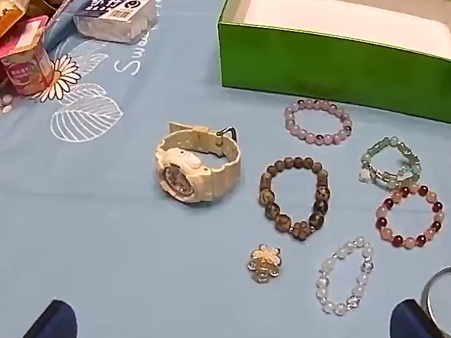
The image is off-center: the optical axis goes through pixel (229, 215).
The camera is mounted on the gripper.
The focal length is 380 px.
Provide the 3D position vector of the cream watch in the camera's frame, axes x right, y down, z forward, in inches.
-1.2, -0.4, 10.3
